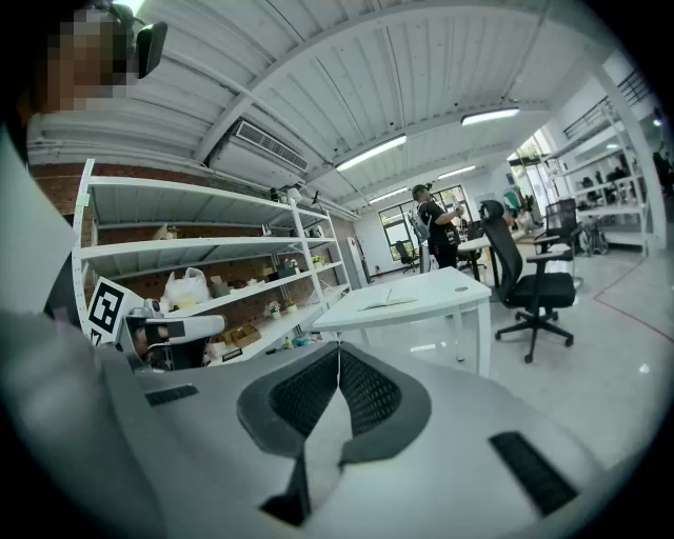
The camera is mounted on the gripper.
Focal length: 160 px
Q1. What's the z-distance of the surface at [304, 133] from the camera?
A. 1.3 feet B. 2.8 feet C. 6.0 feet D. 12.9 feet
A1. C

Q2. Range to the surface at [201, 242]?
A. 6.8 feet B. 4.4 feet C. 2.9 feet
A2. C

Q3. Can you measure the surface at [379, 185] to the notebook at [387, 301]?
A. 14.1 feet B. 10.0 feet
A3. A

Q4. How much more depth does the surface at [407, 162] have than the surface at [408, 151]?
A. 3.4 feet B. 0.8 feet C. 1.7 feet
A4. C

Q5. what is distance between the surface at [304, 133] and the surface at [407, 162]
A. 1.2 feet B. 2.3 feet C. 8.7 feet D. 4.5 feet
A5. C

